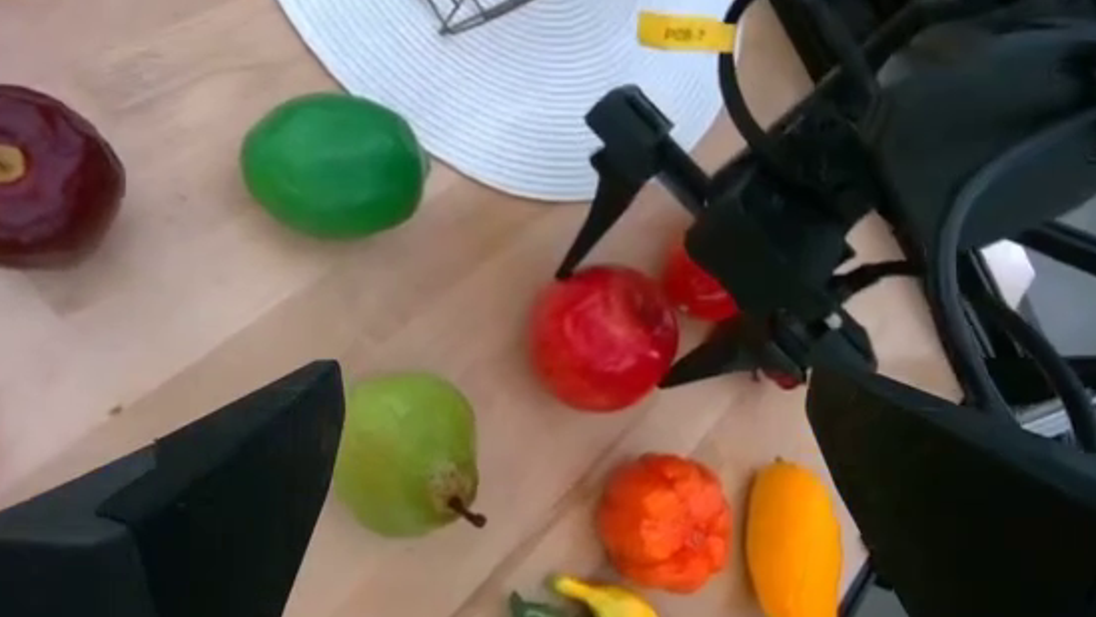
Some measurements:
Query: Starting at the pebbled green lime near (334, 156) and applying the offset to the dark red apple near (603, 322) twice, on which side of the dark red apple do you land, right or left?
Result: right
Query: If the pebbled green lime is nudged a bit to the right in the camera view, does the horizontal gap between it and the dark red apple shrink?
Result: yes
